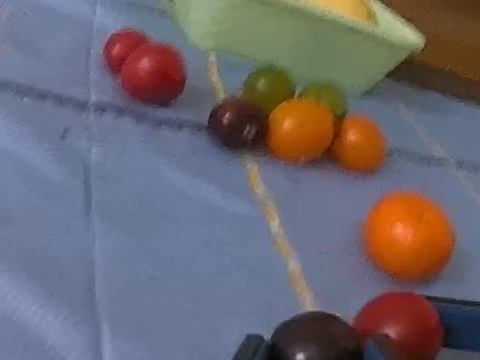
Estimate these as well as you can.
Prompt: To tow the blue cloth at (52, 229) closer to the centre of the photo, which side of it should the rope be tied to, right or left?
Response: right

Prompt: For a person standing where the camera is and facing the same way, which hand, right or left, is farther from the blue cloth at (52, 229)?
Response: right

